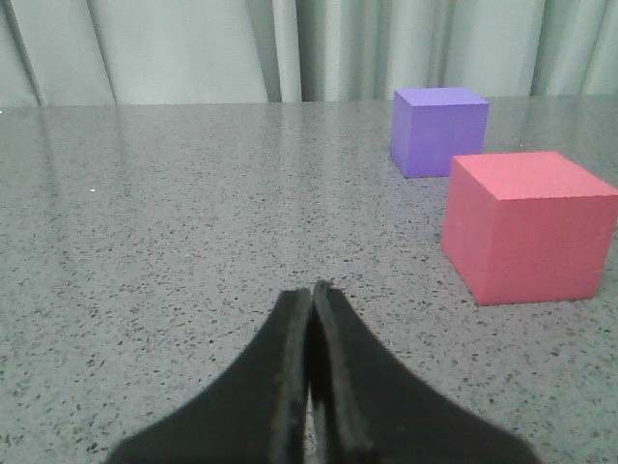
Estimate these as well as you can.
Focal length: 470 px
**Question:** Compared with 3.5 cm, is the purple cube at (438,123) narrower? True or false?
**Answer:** false

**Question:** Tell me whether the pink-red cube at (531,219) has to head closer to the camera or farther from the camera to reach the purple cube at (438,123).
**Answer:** farther

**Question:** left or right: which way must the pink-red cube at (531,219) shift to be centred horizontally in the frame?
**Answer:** left

